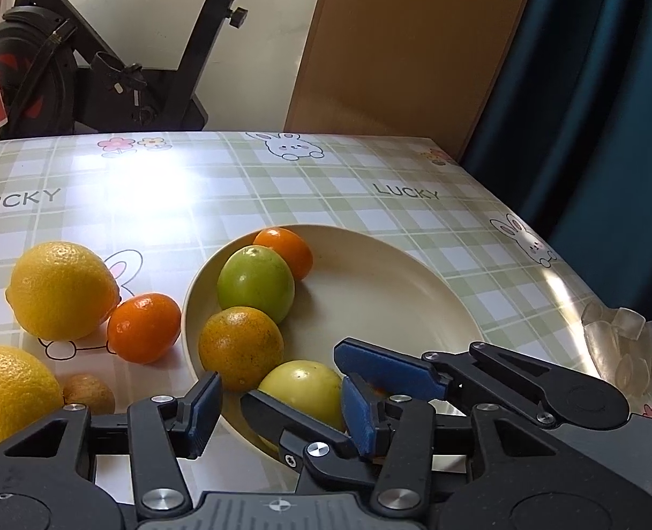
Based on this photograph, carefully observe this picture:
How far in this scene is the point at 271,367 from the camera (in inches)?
7.51

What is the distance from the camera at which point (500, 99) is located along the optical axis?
1.903ft

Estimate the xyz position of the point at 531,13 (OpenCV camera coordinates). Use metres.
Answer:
(0.339, -0.400, 0.485)

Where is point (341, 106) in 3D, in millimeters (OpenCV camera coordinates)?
(31, -265, 638)

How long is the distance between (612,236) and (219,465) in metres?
0.522

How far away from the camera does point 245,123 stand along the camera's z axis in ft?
4.257

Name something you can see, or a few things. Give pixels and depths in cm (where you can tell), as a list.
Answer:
- yellow-green fruit (302, 394): 16.4 cm
- small orange (286, 251)
- mandarin (142, 320): 18.7 cm
- plate (397, 300): 29.1 cm
- green fruit (256, 282): 21.5 cm
- bench (182, 192): 33.4 cm

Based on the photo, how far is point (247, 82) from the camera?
3.976 ft

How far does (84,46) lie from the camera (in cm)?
79.9

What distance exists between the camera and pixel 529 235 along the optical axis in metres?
0.477

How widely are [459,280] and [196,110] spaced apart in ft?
2.899

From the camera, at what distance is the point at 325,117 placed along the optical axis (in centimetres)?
65.4

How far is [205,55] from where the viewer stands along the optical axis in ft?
2.788

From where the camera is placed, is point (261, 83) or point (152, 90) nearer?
point (152, 90)

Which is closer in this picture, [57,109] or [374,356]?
[374,356]

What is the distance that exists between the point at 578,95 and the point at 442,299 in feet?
1.443

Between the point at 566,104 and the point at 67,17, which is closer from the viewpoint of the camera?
the point at 566,104

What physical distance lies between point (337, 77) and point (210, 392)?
0.601m
